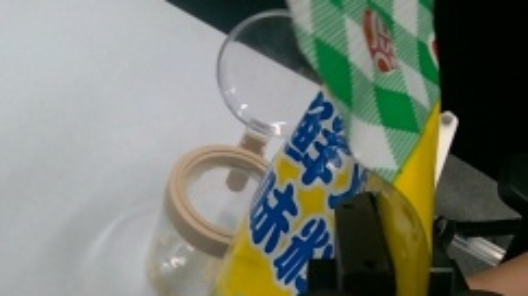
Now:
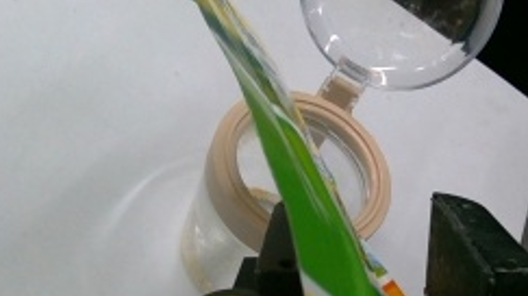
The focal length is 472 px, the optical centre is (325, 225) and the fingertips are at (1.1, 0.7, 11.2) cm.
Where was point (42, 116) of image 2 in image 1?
[27, 183]
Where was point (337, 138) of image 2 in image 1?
[257, 175]
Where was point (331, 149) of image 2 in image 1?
[254, 184]
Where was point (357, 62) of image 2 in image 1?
[262, 120]
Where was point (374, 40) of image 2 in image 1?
[274, 105]
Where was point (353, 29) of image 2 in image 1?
[258, 99]
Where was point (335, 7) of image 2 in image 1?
[244, 87]
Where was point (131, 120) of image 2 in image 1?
[97, 181]
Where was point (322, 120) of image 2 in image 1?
[244, 164]
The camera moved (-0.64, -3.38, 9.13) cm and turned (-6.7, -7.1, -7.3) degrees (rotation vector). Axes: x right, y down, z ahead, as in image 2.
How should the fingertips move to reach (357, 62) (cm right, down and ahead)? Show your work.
Match in image 1: (262, 120)
Lens distortion: small
Corrected for the turn = (262, 120) rotated by (6.7, 7.1, 7.3) degrees = (337, 58)
Parallax in x = 337 - 357 = -20 px
Pixels from centre = 337 - 325 = 12 px
Depth = (focal length · move right - pixels from centre · move ahead) / parallax = (472 · (-0.64) - 12 · 9.13) / (-20) = (-302.08 - 109.56) / (-20) = -411.64 / (-20) = 20.6 cm
Right of the camera = (x - centre x) · depth / focal length = (357 - 325) · 20.6 / 472 = 1.4 cm
Down from the camera = (y - centre y) · depth / focal length = (62 - 225) · 20.6 / 472 = -7.1 cm
Offset = (right, down, depth) - fingertips = (1.4, -7.1, 20.6) - (1.1, 0.7, 11.2) = (0.3, -7.8, 9.4) cm
Between the fingers? no
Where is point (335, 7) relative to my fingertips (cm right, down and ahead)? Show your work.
Match in image 1: (244, 87)
Lens distortion: small
Corrected for the turn = (244, 87) rotated by (6.7, 7.1, 7.3) degrees = (323, 21)
Parallax in y = 21 - 7 = 14 px
Pixels from centre = 21 - 225 = -204 px
Depth = (focal length · move down - pixels from centre · move ahead) / parallax = (472 · (-3.38) - (-204) · 9.13) / 14 = (-1595.36 - (-1862.52)) / 14 = 267.16 / 14 = 19.1 cm
Right of the camera = (x - centre x) · depth / focal length = (335 - 325) · 19.1 / 472 = 0.4 cm
Down from the camera = (y - centre y) · depth / focal length = (7 - 225) · 19.1 / 472 = -8.8 cm
Offset = (right, down, depth) - fingertips = (0.4, -8.8, 19.1) - (1.1, 0.7, 11.2) = (-0.7, -9.5, 7.9) cm
Between the fingers? no
